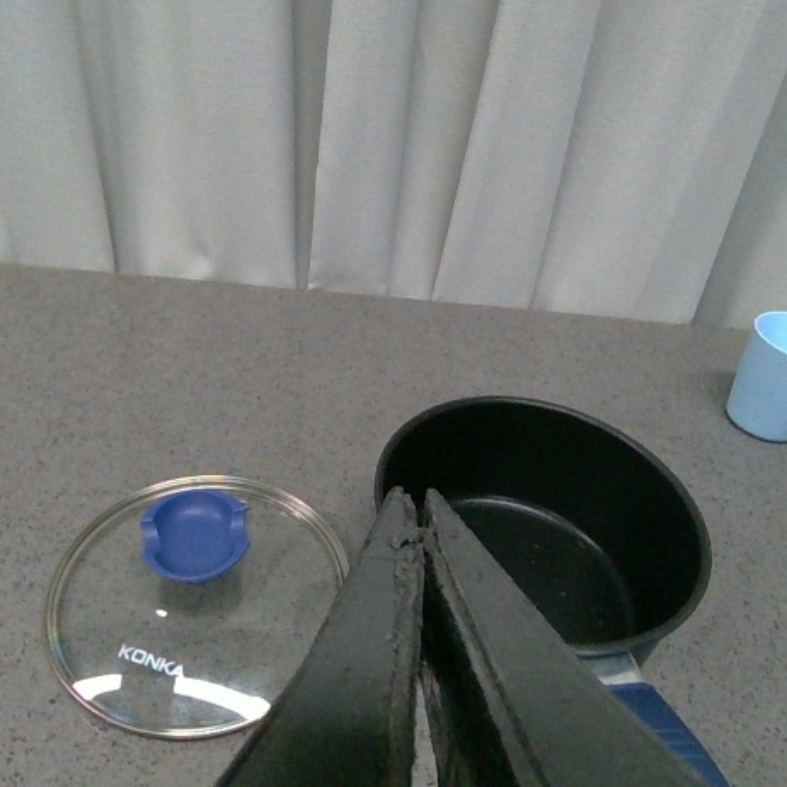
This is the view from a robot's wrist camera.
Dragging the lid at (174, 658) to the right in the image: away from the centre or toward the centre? toward the centre
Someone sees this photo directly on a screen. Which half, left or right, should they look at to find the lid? left
